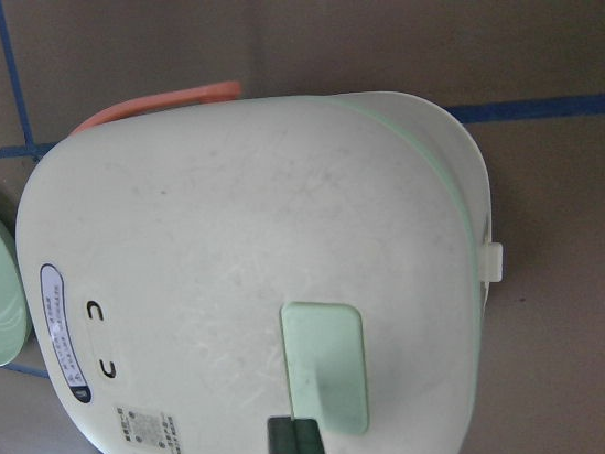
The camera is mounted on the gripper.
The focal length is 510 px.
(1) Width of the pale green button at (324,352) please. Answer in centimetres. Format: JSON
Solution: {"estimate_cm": 2.5}
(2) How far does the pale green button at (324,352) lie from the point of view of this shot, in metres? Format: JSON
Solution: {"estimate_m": 0.158}
